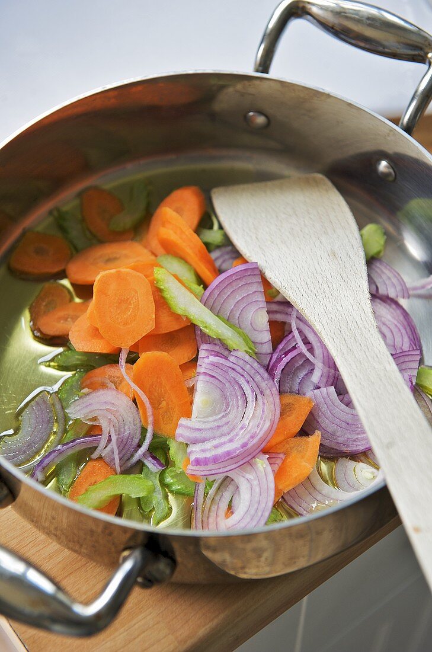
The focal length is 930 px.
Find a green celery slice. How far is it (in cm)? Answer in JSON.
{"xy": [200, 313], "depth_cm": 43.2}
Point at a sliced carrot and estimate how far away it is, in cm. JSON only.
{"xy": [104, 260], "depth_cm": 47.0}
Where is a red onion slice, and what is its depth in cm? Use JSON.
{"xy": [229, 412], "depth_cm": 40.6}
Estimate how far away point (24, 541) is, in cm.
39.0
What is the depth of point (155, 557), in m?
0.340
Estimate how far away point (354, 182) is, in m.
0.506
